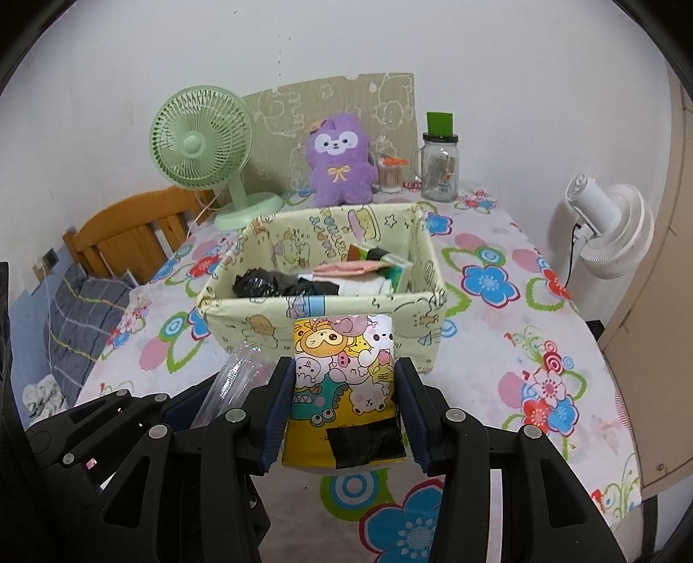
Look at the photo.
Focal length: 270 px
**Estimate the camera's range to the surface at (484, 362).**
About 0.226 meters

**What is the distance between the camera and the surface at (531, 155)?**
About 0.501 meters

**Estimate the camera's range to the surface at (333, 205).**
About 0.522 meters

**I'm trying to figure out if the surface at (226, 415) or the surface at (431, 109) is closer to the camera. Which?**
The surface at (226, 415)

